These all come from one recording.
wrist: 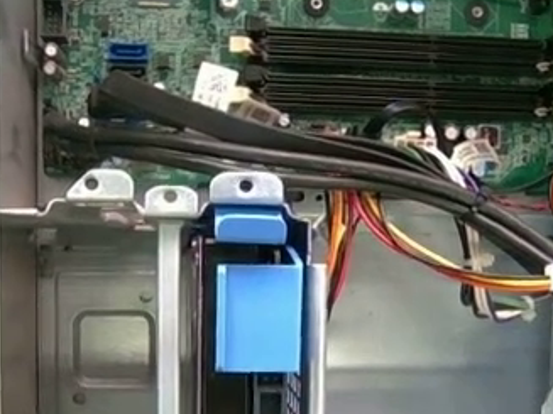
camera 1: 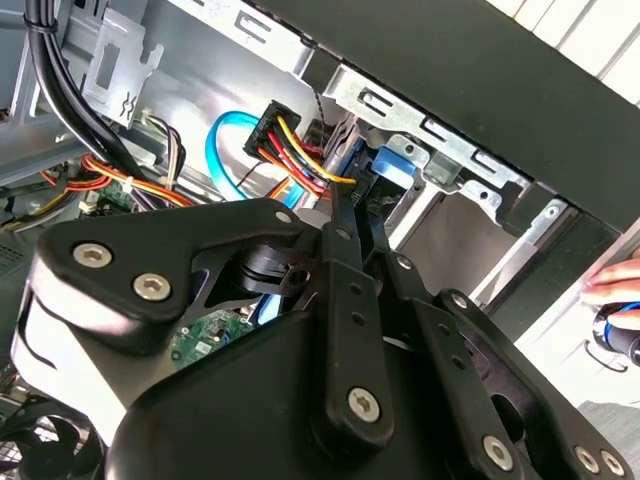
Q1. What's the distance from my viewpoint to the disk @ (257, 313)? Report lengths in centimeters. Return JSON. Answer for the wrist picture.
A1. {"answer_cm": 16.0}

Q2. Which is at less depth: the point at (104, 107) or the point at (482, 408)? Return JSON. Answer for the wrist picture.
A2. {"answer": "point at (104, 107)"}

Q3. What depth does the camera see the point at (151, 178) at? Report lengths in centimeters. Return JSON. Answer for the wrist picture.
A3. {"answer_cm": 29.9}

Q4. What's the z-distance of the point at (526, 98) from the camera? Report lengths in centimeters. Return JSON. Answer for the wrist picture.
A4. {"answer_cm": 32.0}

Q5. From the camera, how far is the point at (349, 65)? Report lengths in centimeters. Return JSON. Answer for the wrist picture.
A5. {"answer_cm": 30.7}

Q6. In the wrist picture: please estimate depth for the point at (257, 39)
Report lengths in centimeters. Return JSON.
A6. {"answer_cm": 29.6}

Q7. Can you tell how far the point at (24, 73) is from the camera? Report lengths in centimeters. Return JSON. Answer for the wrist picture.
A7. {"answer_cm": 26.9}

